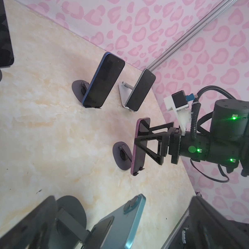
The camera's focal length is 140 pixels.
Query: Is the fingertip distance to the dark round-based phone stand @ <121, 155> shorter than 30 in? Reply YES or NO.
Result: YES
